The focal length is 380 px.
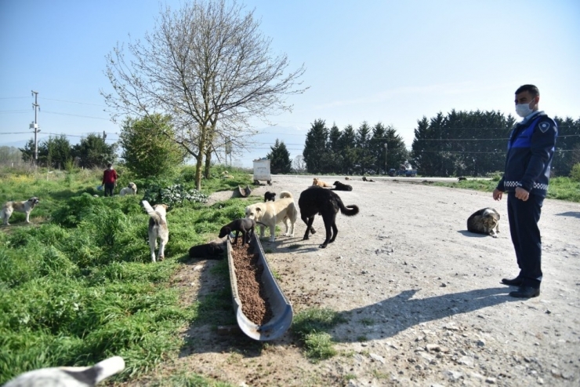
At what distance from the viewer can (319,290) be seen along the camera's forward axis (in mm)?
5012

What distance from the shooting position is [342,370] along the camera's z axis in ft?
10.2

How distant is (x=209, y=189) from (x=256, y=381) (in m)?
15.8

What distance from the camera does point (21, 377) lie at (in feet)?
7.11

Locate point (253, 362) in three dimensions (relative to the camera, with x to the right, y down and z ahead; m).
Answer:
(-0.32, 1.47, 3.29)

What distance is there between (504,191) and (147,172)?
20.4 m

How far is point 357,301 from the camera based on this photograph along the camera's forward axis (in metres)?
4.60

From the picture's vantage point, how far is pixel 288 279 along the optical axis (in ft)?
18.2

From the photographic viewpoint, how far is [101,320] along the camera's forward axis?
388 cm

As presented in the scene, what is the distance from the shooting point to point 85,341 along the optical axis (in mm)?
3441

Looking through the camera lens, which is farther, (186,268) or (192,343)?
(186,268)

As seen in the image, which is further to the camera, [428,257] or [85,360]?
[428,257]

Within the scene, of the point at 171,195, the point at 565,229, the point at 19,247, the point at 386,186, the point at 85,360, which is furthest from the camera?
the point at 386,186

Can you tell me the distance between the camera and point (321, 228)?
924cm

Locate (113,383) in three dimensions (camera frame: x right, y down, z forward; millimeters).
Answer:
(-1395, 1497, 2971)

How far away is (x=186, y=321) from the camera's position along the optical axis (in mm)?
4047

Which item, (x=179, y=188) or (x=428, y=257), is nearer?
(x=428, y=257)

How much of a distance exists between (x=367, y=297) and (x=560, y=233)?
22.9ft

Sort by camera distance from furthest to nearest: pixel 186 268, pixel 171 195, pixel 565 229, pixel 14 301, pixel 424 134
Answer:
pixel 424 134 → pixel 171 195 → pixel 565 229 → pixel 186 268 → pixel 14 301

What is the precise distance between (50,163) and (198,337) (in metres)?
44.6

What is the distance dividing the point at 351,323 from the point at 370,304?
575 millimetres

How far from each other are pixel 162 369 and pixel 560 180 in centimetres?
3171

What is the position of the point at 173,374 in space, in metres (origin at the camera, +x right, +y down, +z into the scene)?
(-0.95, 1.47, 3.06)
